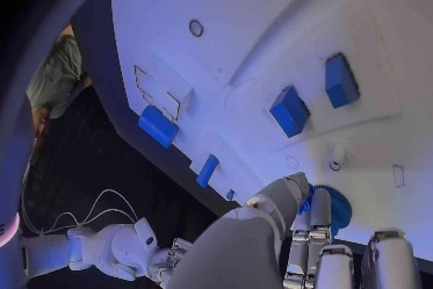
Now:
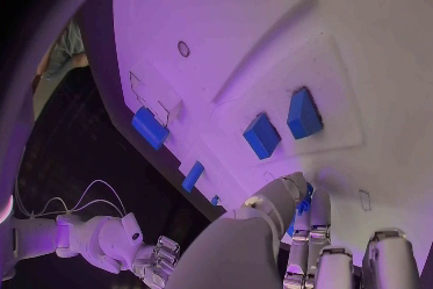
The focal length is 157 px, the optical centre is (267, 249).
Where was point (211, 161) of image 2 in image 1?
[226, 153]
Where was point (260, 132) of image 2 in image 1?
[289, 107]
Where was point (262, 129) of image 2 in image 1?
[291, 103]
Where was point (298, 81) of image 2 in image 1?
[333, 48]
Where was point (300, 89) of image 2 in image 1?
[334, 56]
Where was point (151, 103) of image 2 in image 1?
[159, 98]
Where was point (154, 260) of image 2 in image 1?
[171, 263]
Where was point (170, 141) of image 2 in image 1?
[179, 138]
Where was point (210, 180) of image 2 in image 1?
[225, 174]
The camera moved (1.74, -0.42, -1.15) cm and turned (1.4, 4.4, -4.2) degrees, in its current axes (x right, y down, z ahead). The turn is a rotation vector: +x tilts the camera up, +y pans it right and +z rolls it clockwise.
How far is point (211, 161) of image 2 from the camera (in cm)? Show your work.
Same point in image 1: (226, 153)
Lens distortion: too large to triangulate
Depth by eye ≈ 20.5 cm
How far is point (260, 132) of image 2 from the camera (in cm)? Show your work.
Same point in image 1: (289, 107)
Lens distortion: too large to triangulate
Depth by eye ≈ 9.6 cm
